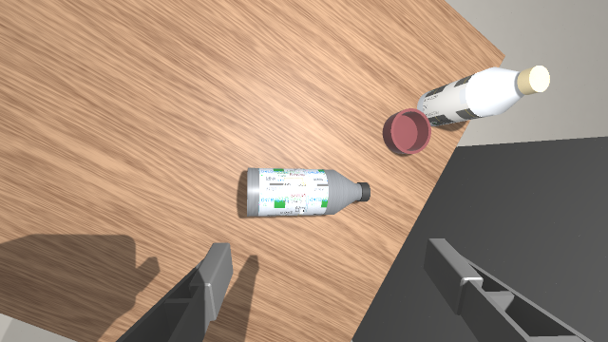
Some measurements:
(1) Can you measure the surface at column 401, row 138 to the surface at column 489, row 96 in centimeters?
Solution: 14.0 cm
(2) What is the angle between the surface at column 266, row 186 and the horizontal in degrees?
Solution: 19 deg
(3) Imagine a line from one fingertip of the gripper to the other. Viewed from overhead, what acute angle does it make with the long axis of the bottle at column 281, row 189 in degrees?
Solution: 3 deg
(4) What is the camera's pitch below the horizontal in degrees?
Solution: 77 deg
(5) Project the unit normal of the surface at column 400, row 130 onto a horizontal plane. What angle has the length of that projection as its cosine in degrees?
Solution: 90 deg
